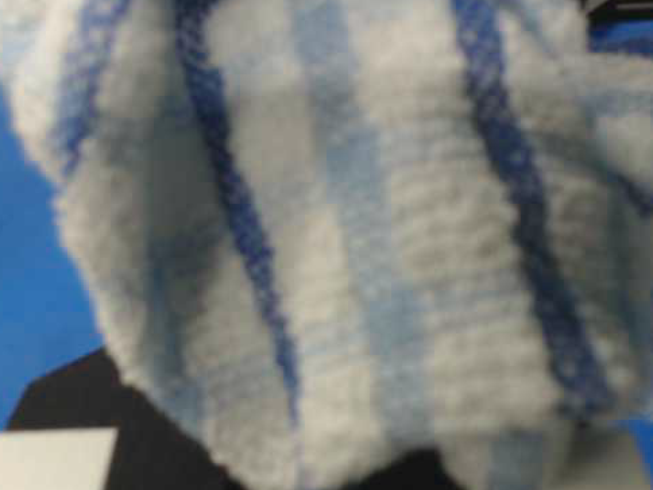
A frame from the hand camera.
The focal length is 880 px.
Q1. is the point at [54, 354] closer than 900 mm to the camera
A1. yes

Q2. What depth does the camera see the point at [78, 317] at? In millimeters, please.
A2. about 439 mm

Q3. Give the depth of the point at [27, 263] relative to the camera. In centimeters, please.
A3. about 46.8 cm

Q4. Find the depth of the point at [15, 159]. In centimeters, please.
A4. about 52.5 cm

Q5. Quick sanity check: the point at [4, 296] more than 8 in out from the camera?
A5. yes

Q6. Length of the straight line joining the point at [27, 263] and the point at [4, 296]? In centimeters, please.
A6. about 2.3 cm

